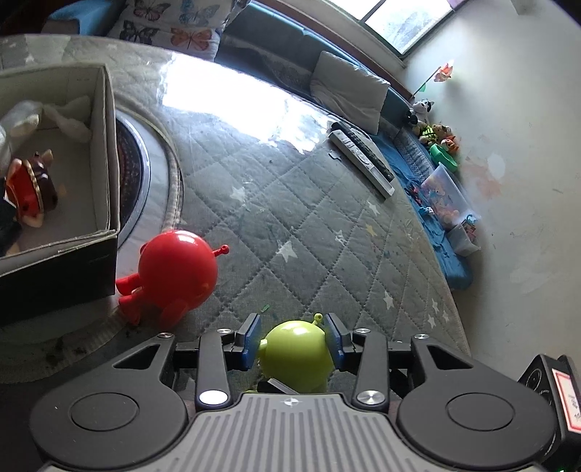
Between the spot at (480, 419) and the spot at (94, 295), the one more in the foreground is the spot at (480, 419).
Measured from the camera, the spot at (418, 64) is 202.5 cm away.
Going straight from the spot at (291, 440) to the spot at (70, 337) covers 14.8 cm.
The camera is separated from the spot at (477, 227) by 161.3 cm.
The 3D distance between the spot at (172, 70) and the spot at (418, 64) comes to 281.2 cm.
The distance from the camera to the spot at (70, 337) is 11.4 cm.
